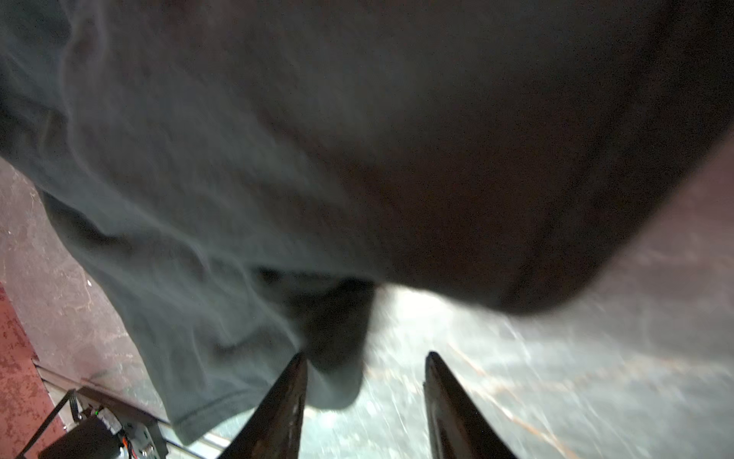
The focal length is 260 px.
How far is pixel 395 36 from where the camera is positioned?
0.282 feet

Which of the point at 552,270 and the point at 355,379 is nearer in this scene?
the point at 552,270

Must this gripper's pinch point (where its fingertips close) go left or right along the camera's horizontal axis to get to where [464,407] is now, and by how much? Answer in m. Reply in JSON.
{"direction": "right", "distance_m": 0.028}

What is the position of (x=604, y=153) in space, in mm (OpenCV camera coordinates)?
(78, -21, 83)

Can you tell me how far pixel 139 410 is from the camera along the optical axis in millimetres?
318

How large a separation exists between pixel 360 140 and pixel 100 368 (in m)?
0.468

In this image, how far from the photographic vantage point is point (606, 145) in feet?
0.271

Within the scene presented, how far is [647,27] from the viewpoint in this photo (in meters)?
0.072

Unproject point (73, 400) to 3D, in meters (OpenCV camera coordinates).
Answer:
(-0.428, 0.246, 0.380)

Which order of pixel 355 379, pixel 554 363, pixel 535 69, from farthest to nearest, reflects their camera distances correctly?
1. pixel 355 379
2. pixel 554 363
3. pixel 535 69

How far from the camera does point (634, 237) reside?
0.086 meters

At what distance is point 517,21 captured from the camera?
0.259 feet

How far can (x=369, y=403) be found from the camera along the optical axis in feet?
0.510

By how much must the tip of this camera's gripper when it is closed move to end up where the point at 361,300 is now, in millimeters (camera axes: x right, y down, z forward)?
(0, -14, 36)

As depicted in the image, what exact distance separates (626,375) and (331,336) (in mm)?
118

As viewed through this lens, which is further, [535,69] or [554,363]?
[554,363]

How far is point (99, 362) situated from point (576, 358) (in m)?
0.502

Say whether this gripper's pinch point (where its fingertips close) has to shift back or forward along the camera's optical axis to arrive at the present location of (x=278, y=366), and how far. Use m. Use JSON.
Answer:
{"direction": "forward", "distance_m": 0.056}

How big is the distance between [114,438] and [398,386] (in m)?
0.402

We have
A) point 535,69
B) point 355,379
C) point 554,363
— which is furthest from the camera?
point 355,379

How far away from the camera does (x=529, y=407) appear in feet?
0.380

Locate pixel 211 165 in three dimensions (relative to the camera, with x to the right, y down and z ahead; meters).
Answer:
(-0.059, -0.021, 0.100)

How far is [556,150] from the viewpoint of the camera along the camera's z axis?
86mm

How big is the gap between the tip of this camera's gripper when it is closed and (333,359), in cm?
3.6

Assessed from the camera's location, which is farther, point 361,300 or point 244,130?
point 361,300

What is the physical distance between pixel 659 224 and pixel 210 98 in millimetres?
160

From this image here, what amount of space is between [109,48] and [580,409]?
24.1 cm
